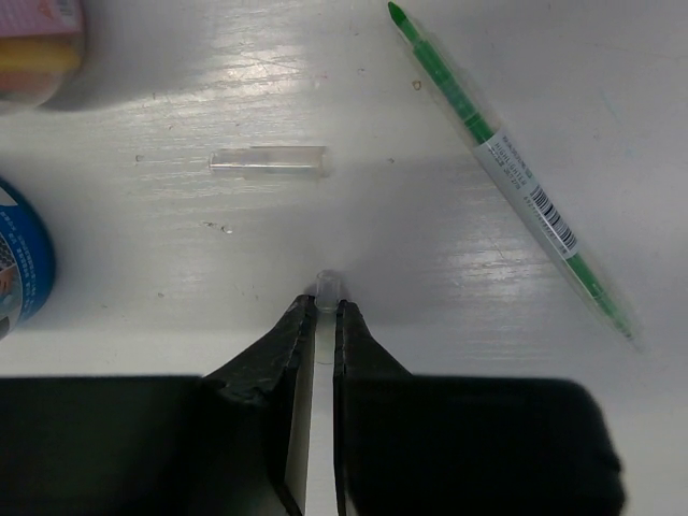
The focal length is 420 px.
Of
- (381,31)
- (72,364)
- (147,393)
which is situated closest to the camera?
(147,393)

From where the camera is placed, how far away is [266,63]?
0.392ft

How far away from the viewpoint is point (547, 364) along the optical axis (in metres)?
0.160

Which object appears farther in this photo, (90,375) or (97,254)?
(90,375)

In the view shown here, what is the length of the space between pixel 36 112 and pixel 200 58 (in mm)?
53

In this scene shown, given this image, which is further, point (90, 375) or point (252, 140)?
point (90, 375)

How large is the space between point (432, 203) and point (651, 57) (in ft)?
0.239

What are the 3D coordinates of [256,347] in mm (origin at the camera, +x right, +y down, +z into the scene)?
(-20, 20, 97)

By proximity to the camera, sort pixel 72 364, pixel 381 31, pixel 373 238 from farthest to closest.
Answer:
pixel 72 364, pixel 373 238, pixel 381 31

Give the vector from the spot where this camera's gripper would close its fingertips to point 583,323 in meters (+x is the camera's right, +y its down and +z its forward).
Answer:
(0.093, 0.006, 0.003)

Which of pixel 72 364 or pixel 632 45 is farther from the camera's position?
pixel 72 364

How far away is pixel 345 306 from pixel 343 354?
0.041 m

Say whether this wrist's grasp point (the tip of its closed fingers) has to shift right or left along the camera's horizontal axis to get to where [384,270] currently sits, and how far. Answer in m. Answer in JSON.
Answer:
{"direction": "right", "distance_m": 0.020}

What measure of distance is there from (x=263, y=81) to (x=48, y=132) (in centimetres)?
6.8

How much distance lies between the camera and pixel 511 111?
0.124m

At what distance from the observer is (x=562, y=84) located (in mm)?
121

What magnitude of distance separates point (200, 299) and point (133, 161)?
5.0 cm

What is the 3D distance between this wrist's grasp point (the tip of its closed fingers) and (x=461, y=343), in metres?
0.052

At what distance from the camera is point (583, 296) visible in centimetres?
14.7

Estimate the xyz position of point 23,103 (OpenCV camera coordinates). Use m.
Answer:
(-0.082, -0.040, 0.106)

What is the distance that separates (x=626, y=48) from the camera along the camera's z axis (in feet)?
0.386

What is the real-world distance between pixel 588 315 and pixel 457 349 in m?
0.048

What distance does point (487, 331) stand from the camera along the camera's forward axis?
0.154 meters

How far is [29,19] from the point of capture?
3.63 inches

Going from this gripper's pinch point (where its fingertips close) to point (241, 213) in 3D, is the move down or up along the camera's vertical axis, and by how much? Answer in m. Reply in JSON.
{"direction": "up", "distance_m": 0.032}

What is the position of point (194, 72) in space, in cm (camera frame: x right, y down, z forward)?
(-4.3, -5.4, 12.0)

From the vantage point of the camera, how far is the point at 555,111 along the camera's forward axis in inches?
4.89
